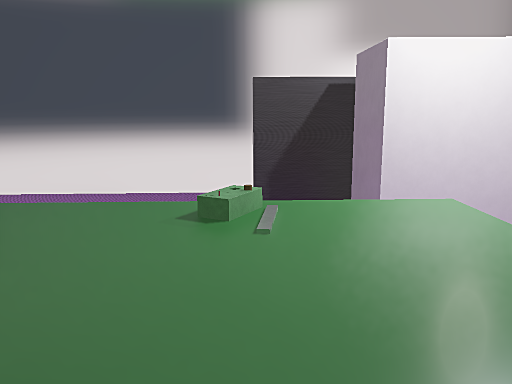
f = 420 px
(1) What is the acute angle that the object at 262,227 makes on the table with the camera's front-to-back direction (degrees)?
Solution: 7°
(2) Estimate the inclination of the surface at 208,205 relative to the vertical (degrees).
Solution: 0°
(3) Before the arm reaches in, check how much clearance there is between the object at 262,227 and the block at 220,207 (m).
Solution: 0.020 m
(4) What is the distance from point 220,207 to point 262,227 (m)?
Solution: 0.146 m
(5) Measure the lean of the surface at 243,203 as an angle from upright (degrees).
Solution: 0°
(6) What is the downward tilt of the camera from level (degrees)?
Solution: 11°
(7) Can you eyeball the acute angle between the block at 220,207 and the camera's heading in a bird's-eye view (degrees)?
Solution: 29°
